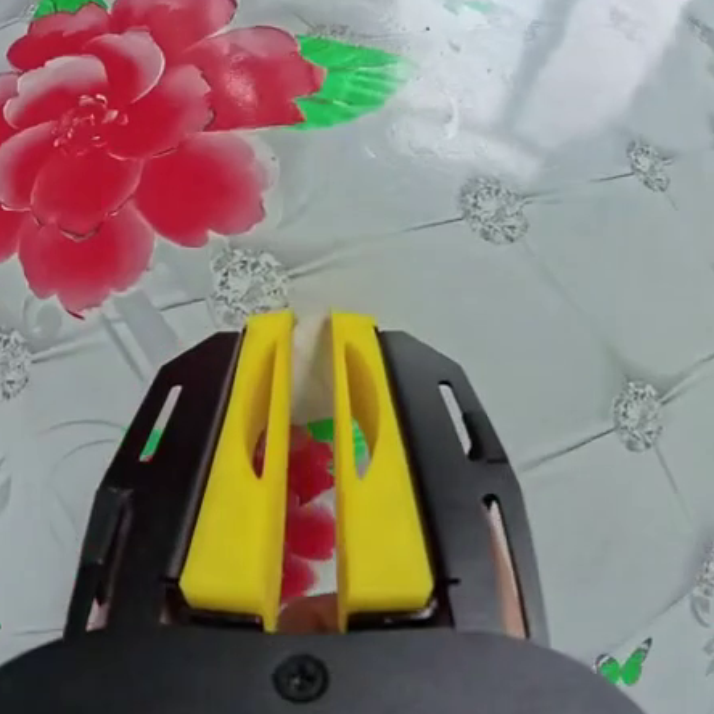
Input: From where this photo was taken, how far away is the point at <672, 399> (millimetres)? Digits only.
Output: 197
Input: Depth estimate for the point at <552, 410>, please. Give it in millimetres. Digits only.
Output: 184
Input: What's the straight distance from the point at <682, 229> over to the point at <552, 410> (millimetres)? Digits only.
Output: 141
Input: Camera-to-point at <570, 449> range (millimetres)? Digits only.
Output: 183
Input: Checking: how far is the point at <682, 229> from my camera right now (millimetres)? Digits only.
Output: 216
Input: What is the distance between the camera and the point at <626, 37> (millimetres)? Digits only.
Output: 239
